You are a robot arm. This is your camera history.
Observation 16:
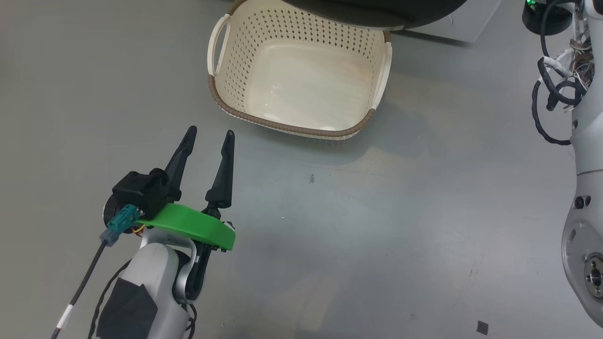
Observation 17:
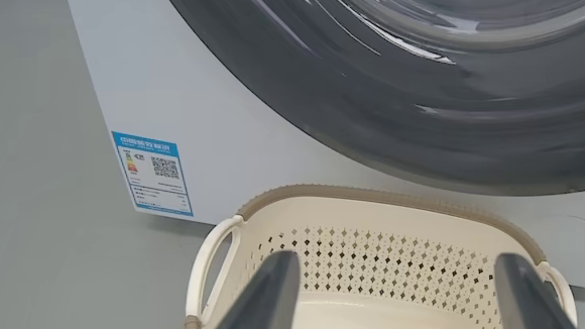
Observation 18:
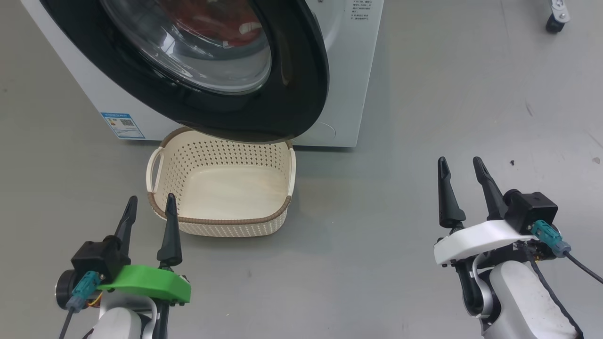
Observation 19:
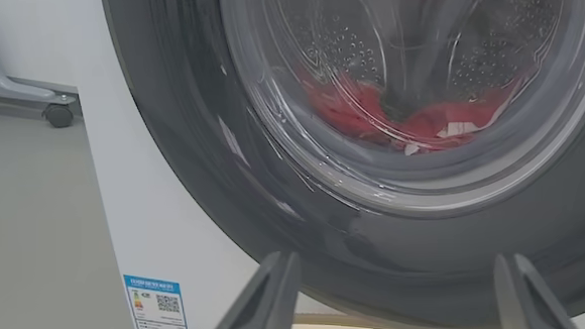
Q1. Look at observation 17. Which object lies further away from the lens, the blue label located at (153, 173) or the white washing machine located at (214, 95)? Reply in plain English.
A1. The blue label is further away.

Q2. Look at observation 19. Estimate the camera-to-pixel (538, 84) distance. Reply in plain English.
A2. Around 39 cm.

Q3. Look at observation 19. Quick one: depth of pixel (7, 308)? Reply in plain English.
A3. Close to 67 cm.

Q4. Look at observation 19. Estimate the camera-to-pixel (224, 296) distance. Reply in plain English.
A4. The depth is 54 cm.

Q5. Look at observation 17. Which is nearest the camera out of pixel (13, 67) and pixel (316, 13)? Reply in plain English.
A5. Pixel (316, 13) sits closer.

